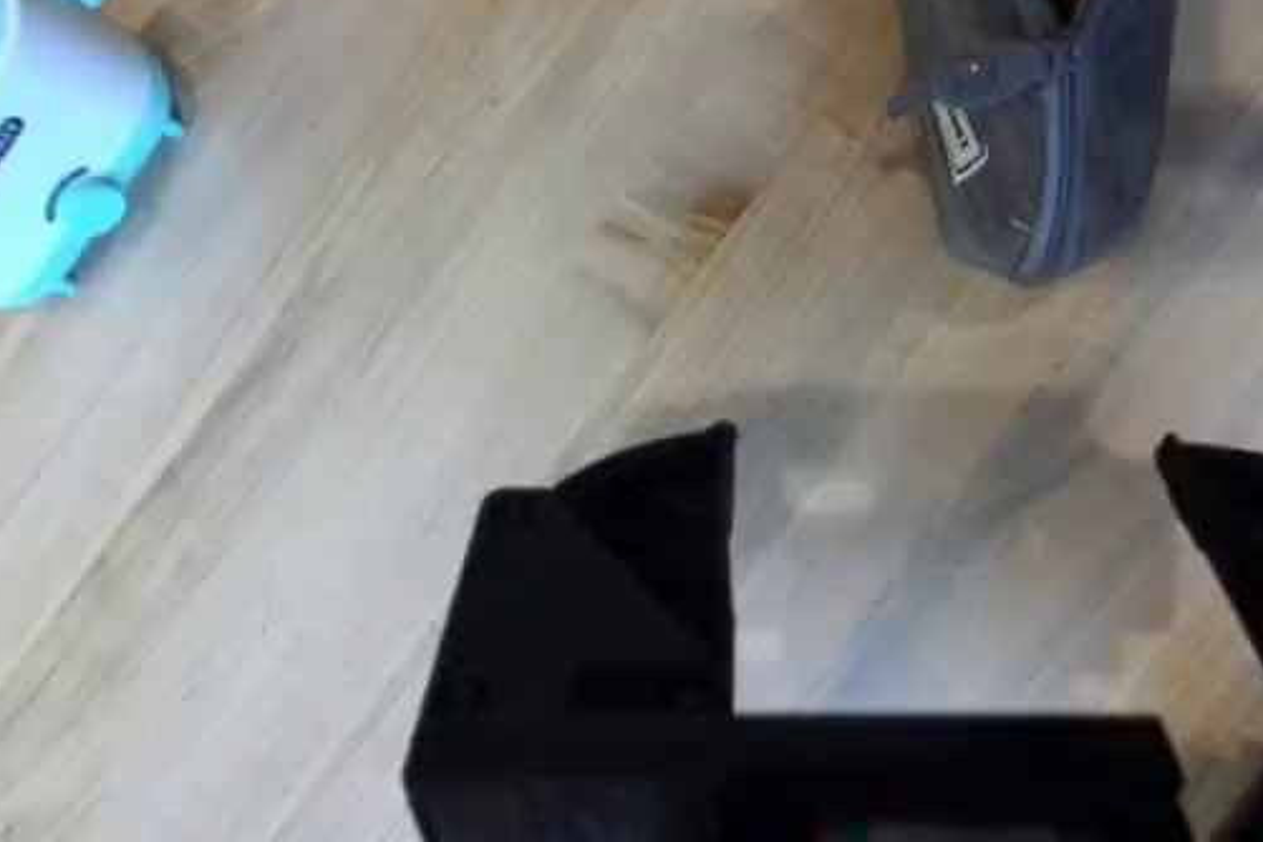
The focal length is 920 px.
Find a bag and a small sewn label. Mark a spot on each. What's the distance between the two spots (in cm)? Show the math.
Bag: at (1039, 11), depth ≈ 28.3 cm
Small sewn label: at (966, 152), depth ≈ 33.1 cm
Gap across the image ≈ 3.2 cm
Depth gap = 33.1 − 28.3 = 4.8 cm
Total distance = √(gap across the image² + depth gap²) = √(3.2² + 4.8²) = 5.8 cm
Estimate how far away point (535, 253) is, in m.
0.389
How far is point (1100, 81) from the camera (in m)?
0.283
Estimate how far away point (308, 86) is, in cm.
40.6
